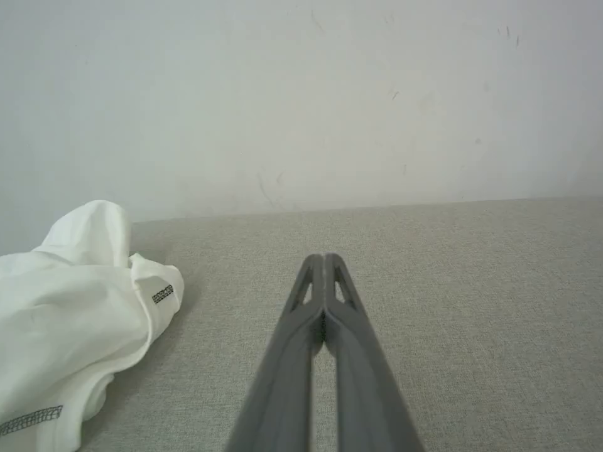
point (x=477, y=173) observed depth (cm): 55.5
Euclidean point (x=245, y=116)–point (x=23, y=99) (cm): 35.7
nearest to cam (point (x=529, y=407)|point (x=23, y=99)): point (x=529, y=407)
